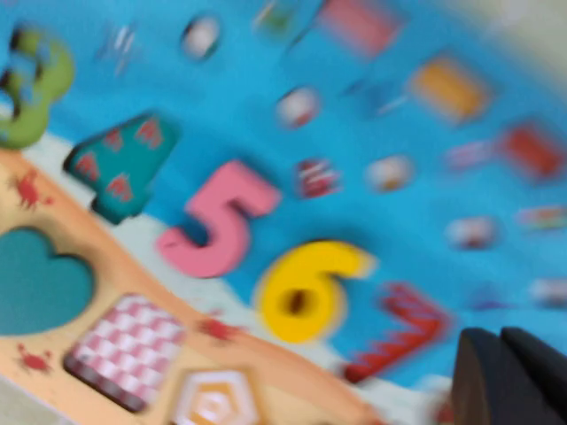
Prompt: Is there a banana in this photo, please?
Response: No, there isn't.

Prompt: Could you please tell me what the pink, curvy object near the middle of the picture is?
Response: It is a pink puzzle piece shaped like the number five.

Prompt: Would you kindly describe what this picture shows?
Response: It shows a blurry close-up of a colourful children's puzzle board with number and shape pieces on a blue and sandy beach background, with a dark gripper part at the lower right edge.

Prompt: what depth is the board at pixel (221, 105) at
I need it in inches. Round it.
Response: 7 inches

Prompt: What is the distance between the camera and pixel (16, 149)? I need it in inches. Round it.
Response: 7 inches

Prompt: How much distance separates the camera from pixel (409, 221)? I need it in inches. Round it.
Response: 7 inches

